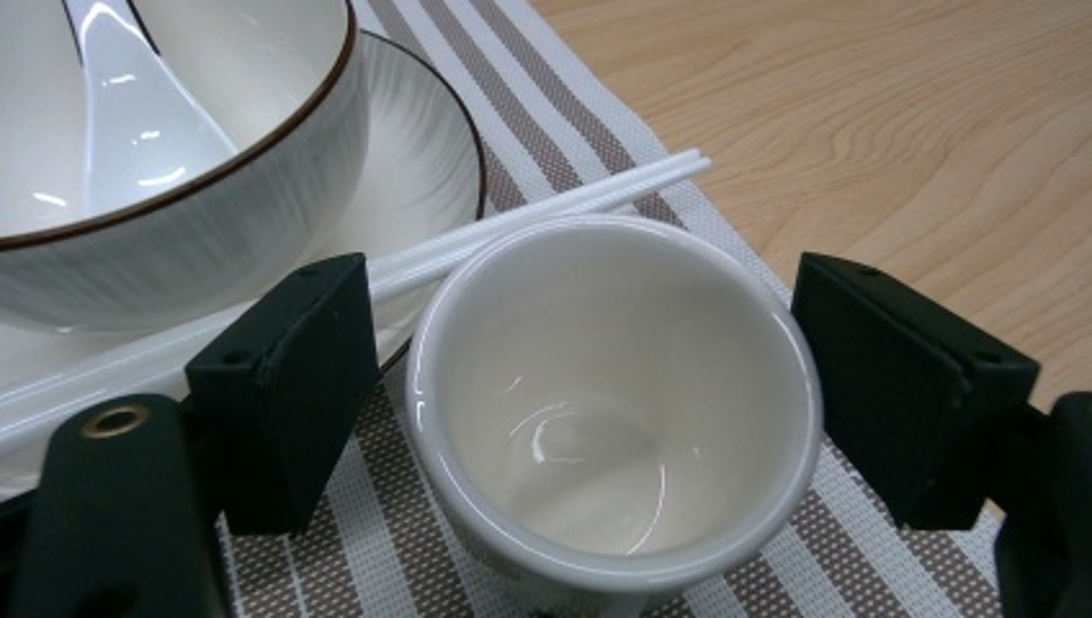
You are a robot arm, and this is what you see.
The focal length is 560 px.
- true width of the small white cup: 6.1 centimetres
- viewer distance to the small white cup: 12.4 centimetres
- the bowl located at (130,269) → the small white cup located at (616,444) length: 10.2 centimetres
